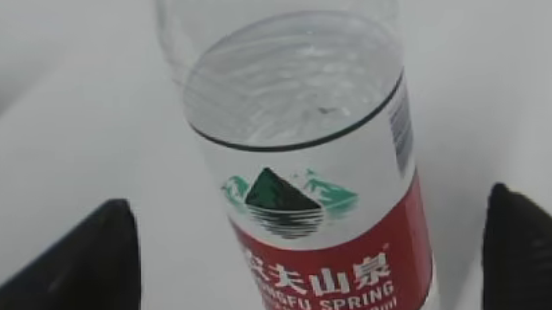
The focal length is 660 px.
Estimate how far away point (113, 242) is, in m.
0.107
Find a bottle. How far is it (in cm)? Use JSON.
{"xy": [329, 278], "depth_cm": 19.3}
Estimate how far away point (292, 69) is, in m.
0.160
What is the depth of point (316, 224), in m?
0.179
